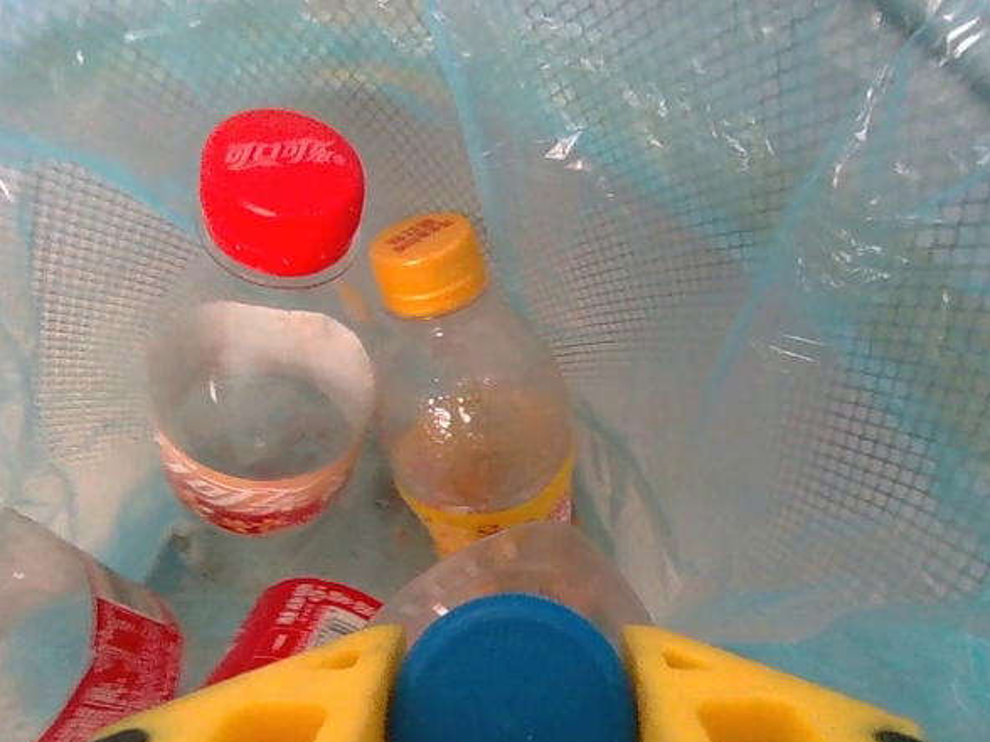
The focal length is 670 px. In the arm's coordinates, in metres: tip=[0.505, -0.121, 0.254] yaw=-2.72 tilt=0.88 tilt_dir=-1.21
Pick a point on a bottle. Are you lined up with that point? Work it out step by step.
Bottle: pixel (507, 724)
Where the gripper would land if it went straight down: (515, 661)
Error right in the image ≈ -0.002 m
Error up in the image ≈ -0.008 m
Image right, in the arm's axes = (cos(yaw), sin(yaw)) = (cos(-2.72), sin(-2.72)) = (-0.912, -0.409)
Image up, in the arm's axes = (-sin(yaw), cos(yaw)) = (0.409, -0.912)
Move = error right × image right + error up × image up = -0.002 × (-0.912, -0.409) + (-0.008) × (0.409, -0.912) = (-0.001, 0.008) m
Target = tip + move = (0.505, -0.121) + (-0.001, 0.008) = (0.504, -0.113) m
Distance to move = √((-0.001)² + 0.008²) = 0.008 m
Lined up (within 0.02 m)? 0.008 < 0.02, so yes
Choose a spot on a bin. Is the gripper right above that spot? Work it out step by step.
Bin: pixel (780, 253)
Where the gripper would land if it went straight down: (515, 661)
Error right in the image ≈ 0.054 m
Error up in the image ≈ 0.077 m
Image right, in the arm's axes = (cos(yaw), sin(yaw)) = (cos(-2.72), sin(-2.72)) = (-0.912, -0.409)
Image up, in the arm's axes = (-sin(yaw), cos(yaw)) = (0.409, -0.912)
Move = error right × image right + error up × image up = 0.054 × (-0.912, -0.409) + 0.077 × (0.409, -0.912) = (-0.018, -0.092) m
Target = tip + move = (0.505, -0.121) + (-0.018, -0.092) = (0.487, -0.213) m
Distance to move = √((-0.018)² + (-0.092)²) = 0.094 m
Lined up (within 0.02 m)? 0.094 ≥ 0.02, so no
